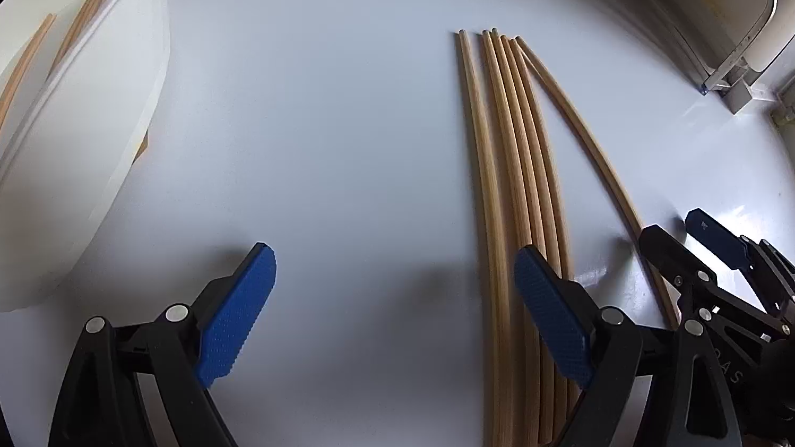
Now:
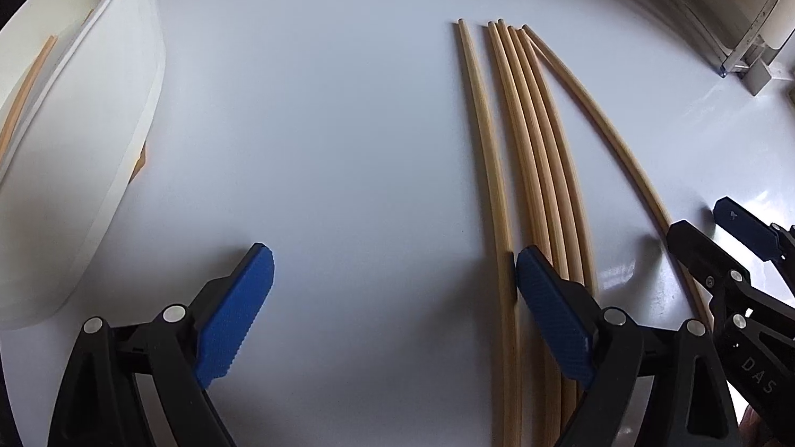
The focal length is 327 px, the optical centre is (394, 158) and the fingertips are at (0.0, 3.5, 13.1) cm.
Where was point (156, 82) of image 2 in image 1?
[161, 73]
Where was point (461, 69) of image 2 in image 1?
[460, 78]
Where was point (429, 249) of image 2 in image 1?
[426, 247]
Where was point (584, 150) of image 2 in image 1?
[566, 157]
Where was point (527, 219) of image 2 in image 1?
[512, 221]
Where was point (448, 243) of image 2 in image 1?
[443, 243]
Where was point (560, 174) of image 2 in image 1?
[544, 179]
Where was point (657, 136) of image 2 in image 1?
[637, 147]
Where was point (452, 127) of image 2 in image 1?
[450, 133]
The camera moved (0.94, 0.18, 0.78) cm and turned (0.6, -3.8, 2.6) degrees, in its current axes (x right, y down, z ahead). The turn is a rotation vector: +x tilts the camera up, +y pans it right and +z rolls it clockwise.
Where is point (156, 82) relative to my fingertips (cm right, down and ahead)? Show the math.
Match in image 1: (161, 73)
Lens distortion: significant, but it mostly cancels in the depth
With the camera's turn undone = (161, 73) rotated by (-0.6, 3.8, -2.6) degrees = (189, 90)
Disparity in x = 189 - 156 = 33 px
Pixels from centre = 189 - 394 = -205 px
Depth = (focal length * move right - pixels from centre * move ahead) / disparity = (327 * 0.94 - (-205) * 0.78) / 33 = (307.38 - (-159.9)) / 33 = 467.28 / 33 = 14.2 cm
Right of the camera ~ -13.2 cm
Down from the camera ~ -4.2 cm
Offset = (right, down, depth) - fingertips = (-13.2, -4.2, 14.2) - (0.0, 3.5, 13.1) = (-13.2, -7.7, 1.1) cm
Between the fingers? no
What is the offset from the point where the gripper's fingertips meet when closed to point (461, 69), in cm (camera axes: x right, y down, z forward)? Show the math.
Match in image 1: (460, 78)
Lens distortion: too large to triangulate
Estimated depth ~ 16.7 cm
Right of the camera ~ 3.6 cm
Down from the camera ~ -4.7 cm
Offset = (right, down, depth) - fingertips = (3.6, -4.7, 16.7) - (0.0, 3.5, 13.1) = (3.6, -8.2, 3.6) cm
Between the fingers? no
